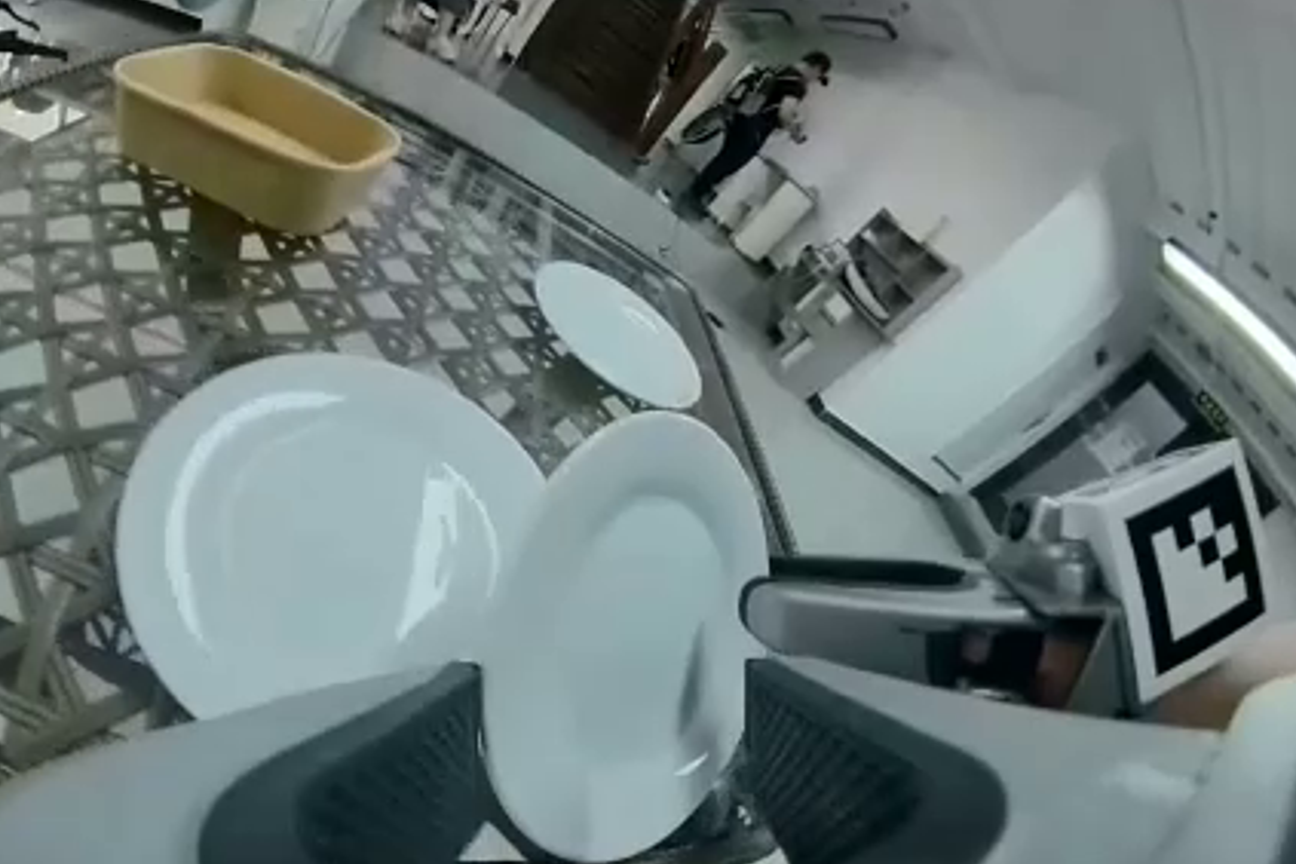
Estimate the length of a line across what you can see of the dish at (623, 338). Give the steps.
Real size ≈ 15.5 cm
Opposite edges: (544, 271), (694, 402)
Apparent size = sqrt((694 - 544)^2 + (402 - 271)^2) = 199 px
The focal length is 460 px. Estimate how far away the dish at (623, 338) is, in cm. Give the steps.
Depth = focal length * real size / apparent size = 460 * 15.5 / 199 = 35.8 cm
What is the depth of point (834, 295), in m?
2.721
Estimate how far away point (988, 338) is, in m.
2.682
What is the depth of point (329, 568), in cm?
13.9
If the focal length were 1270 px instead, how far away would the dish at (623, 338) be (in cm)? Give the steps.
Depth = focal length * real size / apparent size = 1270 * 15.5 / 199 = 98.9 cm
